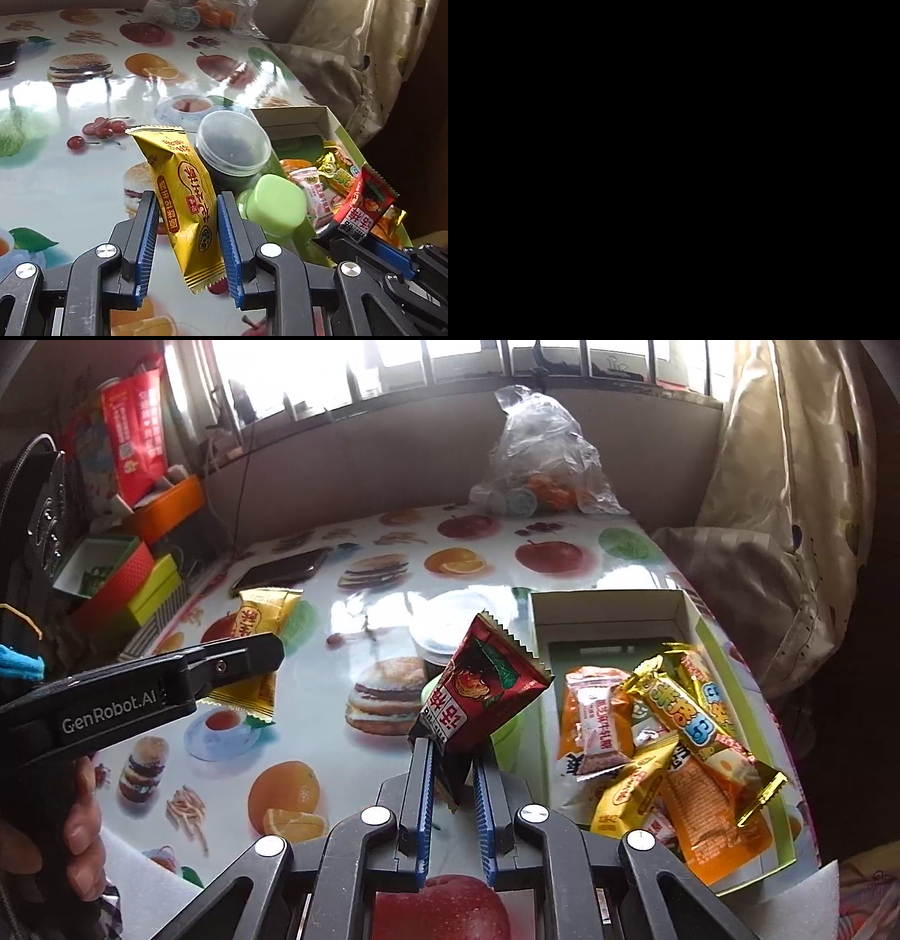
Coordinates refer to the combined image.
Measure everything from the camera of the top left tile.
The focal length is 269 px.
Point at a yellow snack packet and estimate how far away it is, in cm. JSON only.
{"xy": [183, 197], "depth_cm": 10.7}
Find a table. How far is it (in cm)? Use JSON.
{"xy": [21, 108], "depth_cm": 27.6}
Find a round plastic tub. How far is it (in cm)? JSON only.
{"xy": [233, 145], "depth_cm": 23.0}
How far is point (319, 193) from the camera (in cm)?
24.9
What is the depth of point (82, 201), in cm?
22.4
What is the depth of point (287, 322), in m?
0.049
